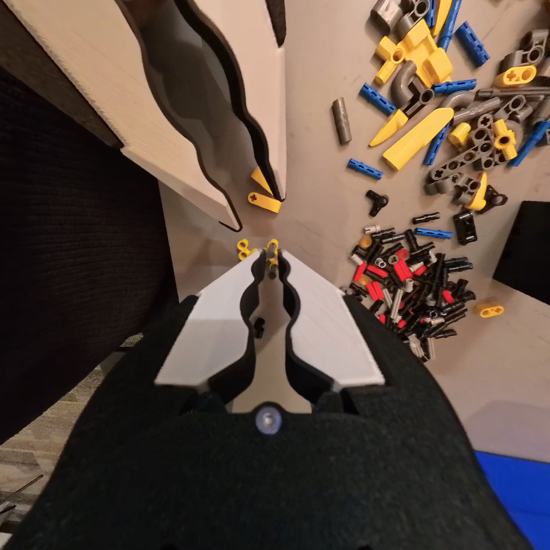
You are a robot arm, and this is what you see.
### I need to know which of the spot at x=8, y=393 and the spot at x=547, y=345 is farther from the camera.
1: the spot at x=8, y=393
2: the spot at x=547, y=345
2

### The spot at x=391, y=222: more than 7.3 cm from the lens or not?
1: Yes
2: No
1

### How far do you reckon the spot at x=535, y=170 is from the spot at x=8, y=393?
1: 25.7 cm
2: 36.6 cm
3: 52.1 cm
2

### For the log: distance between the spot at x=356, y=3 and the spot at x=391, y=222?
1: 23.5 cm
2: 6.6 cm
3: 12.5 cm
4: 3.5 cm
3

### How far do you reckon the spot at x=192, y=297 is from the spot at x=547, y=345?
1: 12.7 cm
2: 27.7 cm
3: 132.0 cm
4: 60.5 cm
2

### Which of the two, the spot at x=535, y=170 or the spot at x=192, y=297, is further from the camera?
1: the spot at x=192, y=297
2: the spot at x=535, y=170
2

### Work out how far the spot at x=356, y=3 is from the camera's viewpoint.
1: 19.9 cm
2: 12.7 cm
2

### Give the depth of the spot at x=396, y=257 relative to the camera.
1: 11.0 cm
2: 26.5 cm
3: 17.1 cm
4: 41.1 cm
3

